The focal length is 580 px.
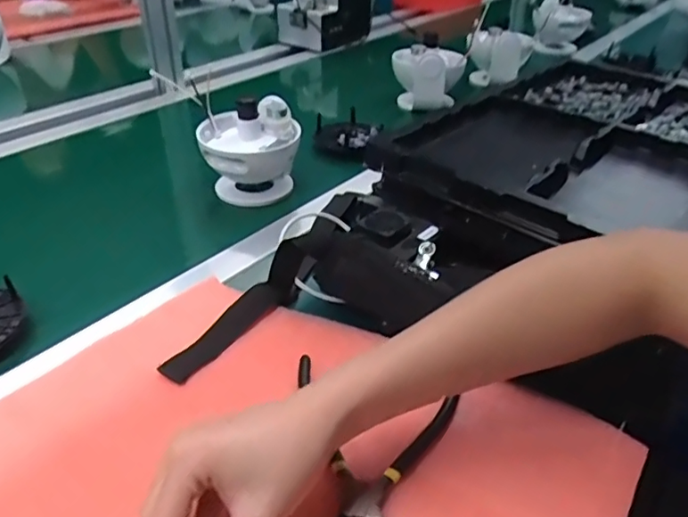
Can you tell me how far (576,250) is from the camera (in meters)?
0.34

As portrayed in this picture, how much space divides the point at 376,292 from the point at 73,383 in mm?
237

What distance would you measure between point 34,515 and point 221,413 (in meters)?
0.13

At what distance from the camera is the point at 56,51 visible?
172.9 centimetres

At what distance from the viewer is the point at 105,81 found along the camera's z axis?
5.548ft

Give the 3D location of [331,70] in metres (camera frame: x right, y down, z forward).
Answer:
(-0.028, -0.412, 1.267)

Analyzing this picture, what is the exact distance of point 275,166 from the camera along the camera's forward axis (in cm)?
68.8

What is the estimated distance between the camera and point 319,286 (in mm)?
506

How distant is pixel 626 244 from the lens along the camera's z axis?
1.084 ft

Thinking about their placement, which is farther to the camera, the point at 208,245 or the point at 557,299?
the point at 208,245

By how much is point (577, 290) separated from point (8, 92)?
1236 millimetres

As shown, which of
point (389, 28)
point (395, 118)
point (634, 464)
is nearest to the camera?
point (634, 464)

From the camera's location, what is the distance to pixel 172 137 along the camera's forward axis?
3.531 ft

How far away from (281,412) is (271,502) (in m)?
0.04

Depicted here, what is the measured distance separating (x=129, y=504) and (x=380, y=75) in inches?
42.64

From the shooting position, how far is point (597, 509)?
0.35 metres

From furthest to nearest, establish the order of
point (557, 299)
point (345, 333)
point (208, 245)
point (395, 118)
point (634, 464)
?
point (208, 245) > point (395, 118) > point (345, 333) > point (634, 464) > point (557, 299)

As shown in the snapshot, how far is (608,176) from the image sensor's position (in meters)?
0.63

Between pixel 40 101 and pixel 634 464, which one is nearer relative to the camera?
pixel 634 464

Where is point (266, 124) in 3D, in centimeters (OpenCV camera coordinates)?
(-9.2, -15.8, 68.0)

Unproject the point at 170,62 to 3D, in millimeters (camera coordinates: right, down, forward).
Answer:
(-295, -333, 981)

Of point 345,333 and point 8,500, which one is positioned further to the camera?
point 345,333

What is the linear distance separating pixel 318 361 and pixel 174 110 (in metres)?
0.77
